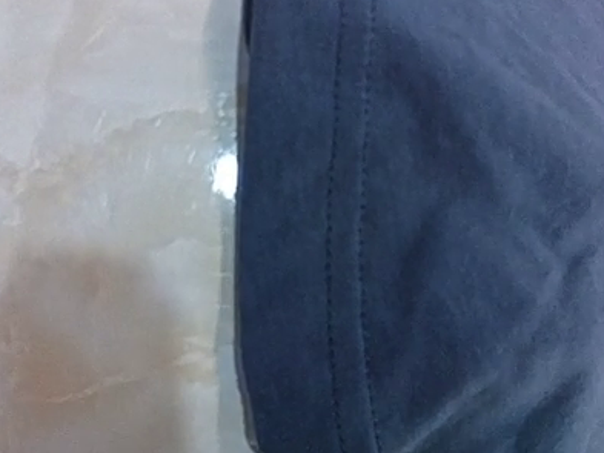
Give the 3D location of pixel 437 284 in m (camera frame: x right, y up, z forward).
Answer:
(0.029, -0.012, 0.107)

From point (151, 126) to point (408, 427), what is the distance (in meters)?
0.079

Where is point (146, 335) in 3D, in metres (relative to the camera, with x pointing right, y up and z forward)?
(-0.029, -0.020, 0.092)

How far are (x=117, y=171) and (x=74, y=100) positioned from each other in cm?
1.7

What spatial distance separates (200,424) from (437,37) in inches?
3.83

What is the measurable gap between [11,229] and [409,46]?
0.297ft

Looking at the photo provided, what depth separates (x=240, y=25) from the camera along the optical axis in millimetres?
101

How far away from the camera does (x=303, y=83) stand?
0.345 ft

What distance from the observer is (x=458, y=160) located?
111mm

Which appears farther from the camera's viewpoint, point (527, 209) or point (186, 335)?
point (527, 209)

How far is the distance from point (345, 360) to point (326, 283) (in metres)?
0.016

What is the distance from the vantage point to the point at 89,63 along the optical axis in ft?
0.305

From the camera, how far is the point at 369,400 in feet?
0.332

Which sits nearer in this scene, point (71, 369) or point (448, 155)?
point (71, 369)

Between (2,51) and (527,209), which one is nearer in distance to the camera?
(2,51)

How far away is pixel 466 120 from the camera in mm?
112

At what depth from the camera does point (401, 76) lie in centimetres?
10.9

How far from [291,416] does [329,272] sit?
3.0cm

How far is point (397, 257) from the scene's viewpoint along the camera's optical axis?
4.20 inches

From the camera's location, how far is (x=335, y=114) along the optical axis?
10.7cm

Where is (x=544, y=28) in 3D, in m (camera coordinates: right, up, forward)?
(0.065, 0.054, 0.124)
